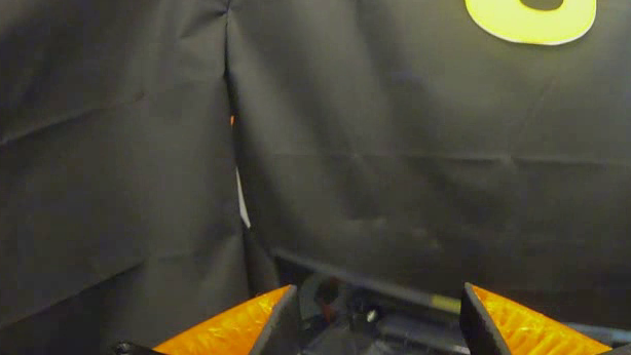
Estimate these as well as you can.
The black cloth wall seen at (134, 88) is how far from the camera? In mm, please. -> 565 mm.
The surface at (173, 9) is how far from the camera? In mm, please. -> 566 mm.
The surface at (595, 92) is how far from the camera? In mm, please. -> 483 mm.
